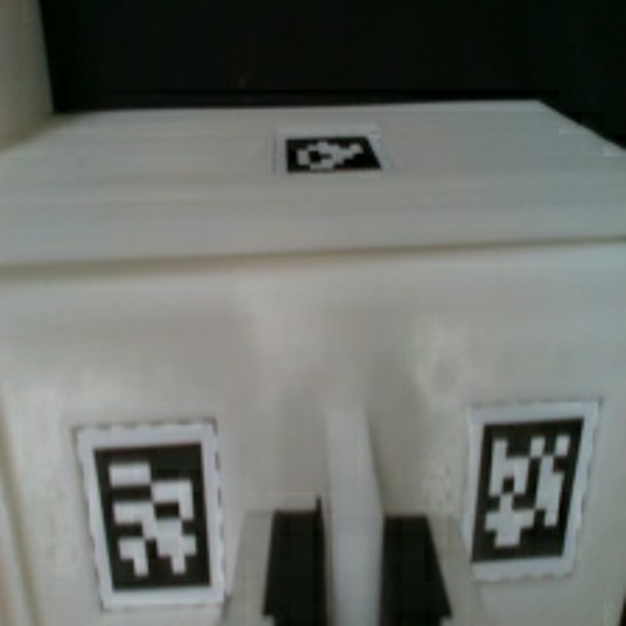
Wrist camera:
Checking: how far is the surface at (51, 247) from the surface at (392, 79)?
roughly 3.5 in
I need the depth offset of the surface at (345, 110) relative to the surface at (51, 247), please.
roughly 2.0 in
Estimate the camera's range to the surface at (392, 79).
roughly 4.9 in
What's the distance from my viewpoint to the surface at (571, 378)?
roughly 3.4 in
How far does the surface at (331, 266) sit from the surface at (445, 266)?
roughly 0.8 in
Work out how far the surface at (445, 266) is from the camera's viewpoint.
roughly 3.1 in
I want to know how far the surface at (345, 110) is from the surface at (85, 311).
roughly 3.0 in
How far into the scene is the surface at (331, 266), counting from the camera?
roughly 3.0 in
